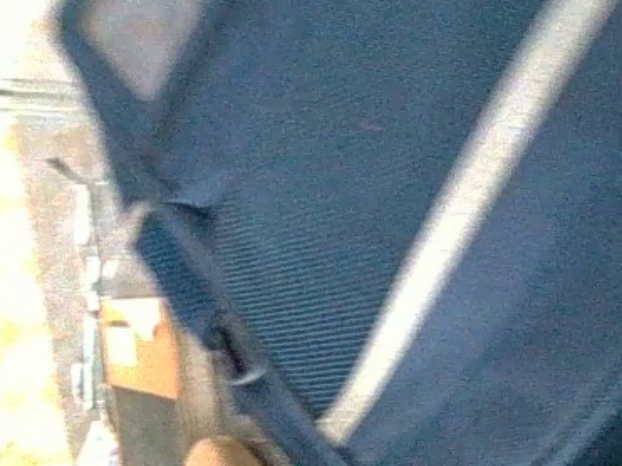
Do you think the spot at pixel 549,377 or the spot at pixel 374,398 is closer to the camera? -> The spot at pixel 549,377 is nearer the lens.
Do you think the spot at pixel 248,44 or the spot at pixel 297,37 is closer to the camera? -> The spot at pixel 297,37 is nearer the lens.
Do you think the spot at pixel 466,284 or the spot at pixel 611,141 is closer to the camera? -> The spot at pixel 611,141 is nearer the lens.
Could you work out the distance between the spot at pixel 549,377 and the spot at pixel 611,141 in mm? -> ~54 mm
